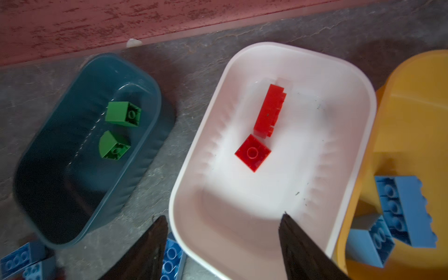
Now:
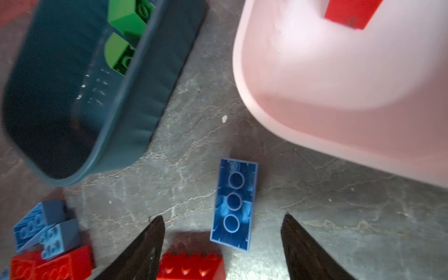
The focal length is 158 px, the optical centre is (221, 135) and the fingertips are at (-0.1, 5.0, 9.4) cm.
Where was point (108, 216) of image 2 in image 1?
[82, 258]
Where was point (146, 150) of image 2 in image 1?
[119, 212]
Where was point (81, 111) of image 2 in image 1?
[73, 172]
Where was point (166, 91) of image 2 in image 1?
[137, 179]
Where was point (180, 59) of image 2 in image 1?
[151, 158]
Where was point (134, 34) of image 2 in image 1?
[122, 126]
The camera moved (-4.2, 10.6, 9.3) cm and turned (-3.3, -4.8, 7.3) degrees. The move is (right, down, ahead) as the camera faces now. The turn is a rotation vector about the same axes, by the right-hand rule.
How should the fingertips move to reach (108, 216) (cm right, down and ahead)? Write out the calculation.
Match in image 1: (82, 258)
Lens distortion: small, but non-square pixels can throw off triangulation
Estimated depth ≈ 19.3 cm
Right of the camera ≈ -13.8 cm
Down from the camera ≈ 9.2 cm
Offset = (right, down, depth) − fingertips = (-13.8, 9.2, 19.3) − (-0.1, 5.0, 9.4) = (-13.7, 4.2, 9.9) cm
Between the fingers? no
